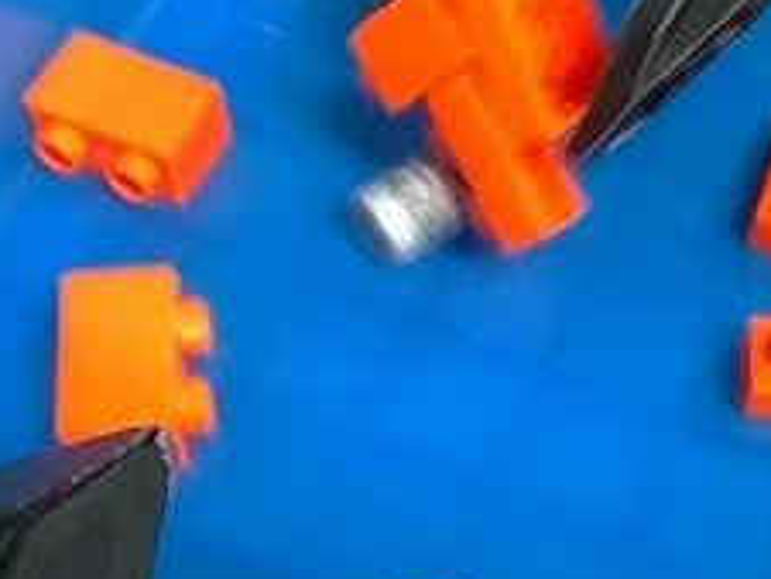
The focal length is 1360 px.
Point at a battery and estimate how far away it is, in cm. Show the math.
Pixel: (402, 210)
Edges: (360, 241), (454, 184)
Apparent size = √((454 − 360)² + (241 − 184)²) = 110 px
Actual size ≈ 1.9 cm
Depth = focal length × actual size / apparent size = 1360 × 1.9 / 110 = 23.5 cm
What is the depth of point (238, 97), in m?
0.249
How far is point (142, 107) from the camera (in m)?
0.228
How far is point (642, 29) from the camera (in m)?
0.213
